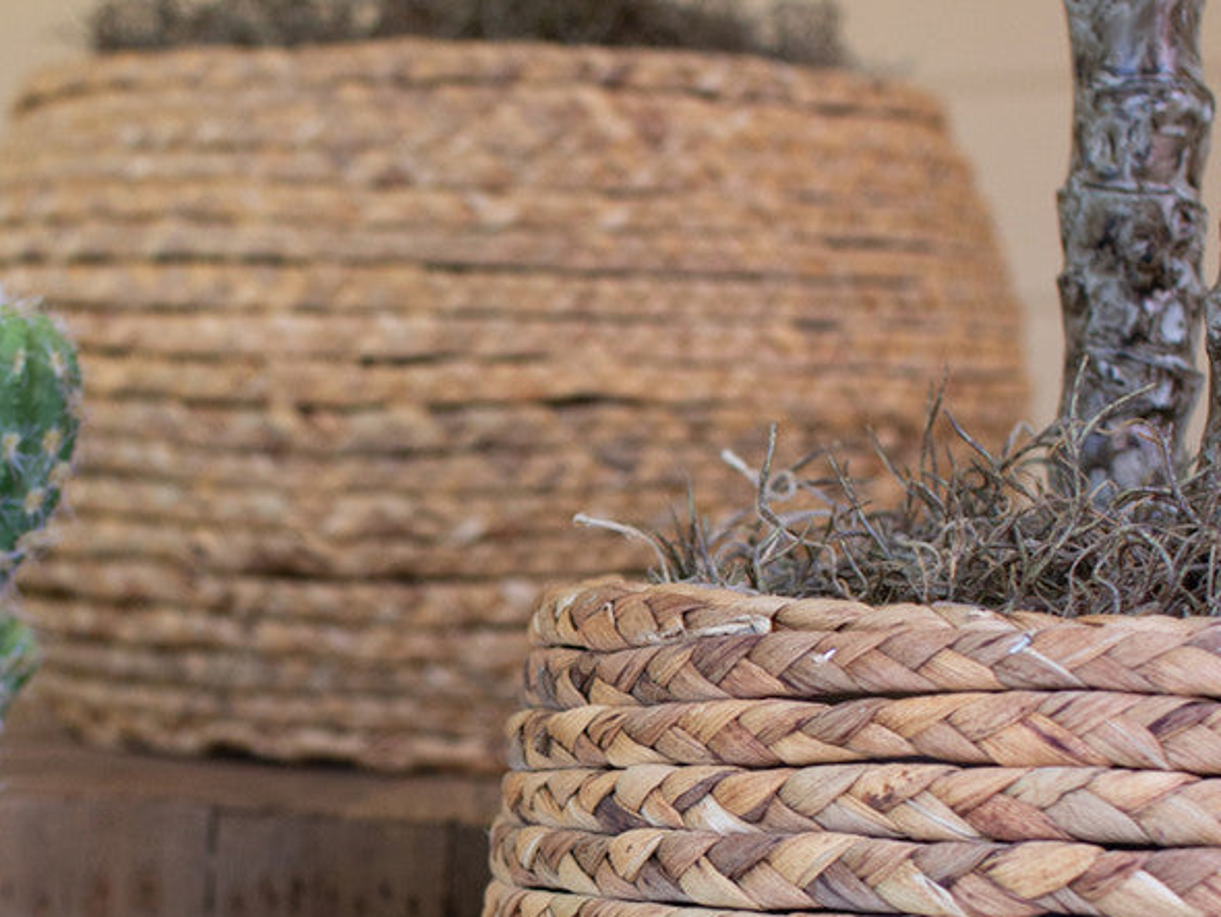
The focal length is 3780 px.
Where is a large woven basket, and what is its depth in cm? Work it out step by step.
Position in the image: (441, 352)
Edge pixels: (77, 472), (971, 183)
Size in the image = √((971 − 77)² + (472 − 183)²) = 940 px
True size ≈ 35.1 cm
Distance from the camera = focal length × true size ÷ size in the image = 3780 × 35.1 ÷ 940 = 141.1 cm
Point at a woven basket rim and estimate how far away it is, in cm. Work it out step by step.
Position in the image: (474, 71)
Edge pixels: (27, 71), (936, 100)
Size in the image = √((936 − 27)² + (100 − 71)²) = 909 px
True size ≈ 34.1 cm
Distance from the camera = focal length × true size ÷ size in the image = 3780 × 34.1 ÷ 909 = 141.8 cm
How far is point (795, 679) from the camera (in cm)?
98.7
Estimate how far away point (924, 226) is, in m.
1.46
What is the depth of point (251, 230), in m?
1.40
